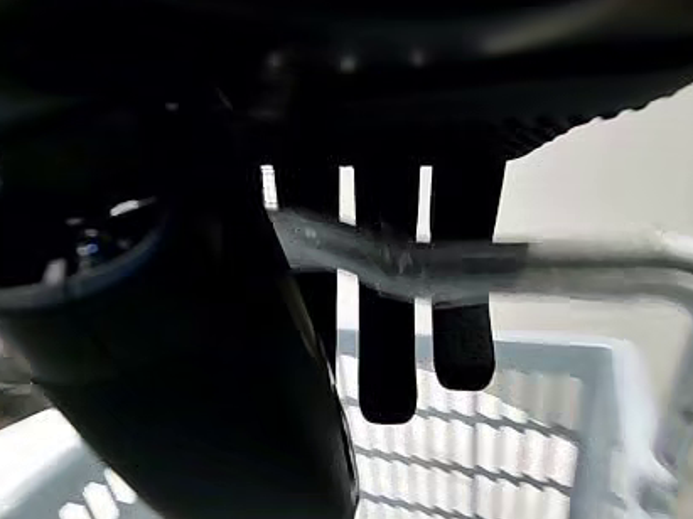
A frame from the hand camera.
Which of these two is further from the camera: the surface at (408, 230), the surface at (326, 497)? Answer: the surface at (408, 230)
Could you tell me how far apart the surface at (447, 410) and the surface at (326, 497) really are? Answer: 11.1 inches
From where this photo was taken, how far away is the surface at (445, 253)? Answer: 3.4 inches
